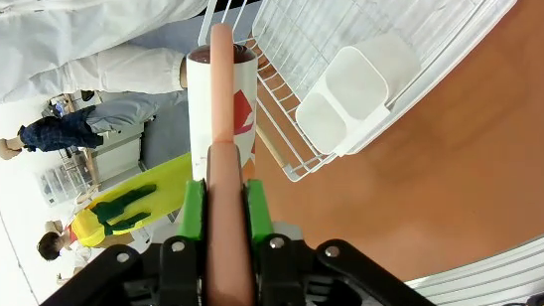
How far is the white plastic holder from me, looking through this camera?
Its depth is about 37.5 centimeters.
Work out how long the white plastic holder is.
I'd say 18.0 centimeters.
